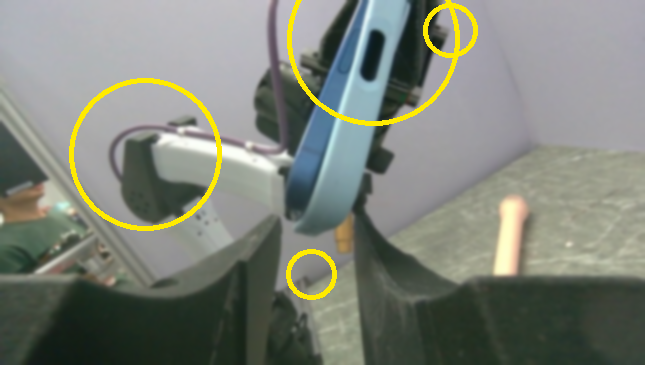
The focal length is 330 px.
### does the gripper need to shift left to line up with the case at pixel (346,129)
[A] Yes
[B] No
[B]

